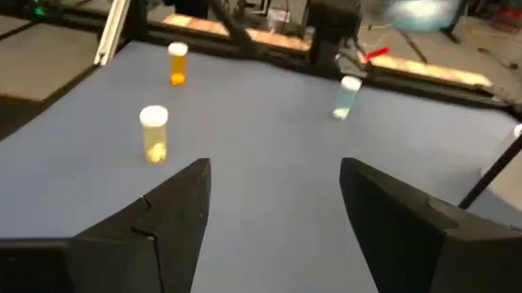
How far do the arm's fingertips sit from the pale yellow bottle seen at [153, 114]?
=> The gap is 23.6 centimeters.
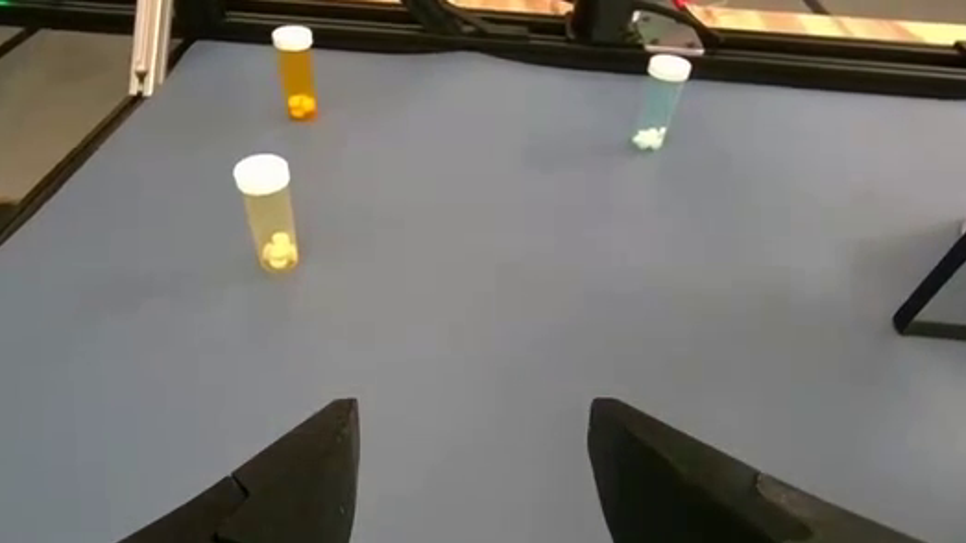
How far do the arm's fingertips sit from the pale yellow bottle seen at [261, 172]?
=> The gap is 23.6 centimeters.
